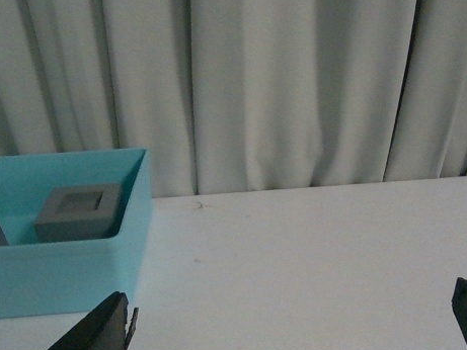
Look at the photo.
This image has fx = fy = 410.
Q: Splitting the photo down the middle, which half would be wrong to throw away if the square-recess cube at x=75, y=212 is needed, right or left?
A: left
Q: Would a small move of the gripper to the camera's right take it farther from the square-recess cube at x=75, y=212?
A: yes
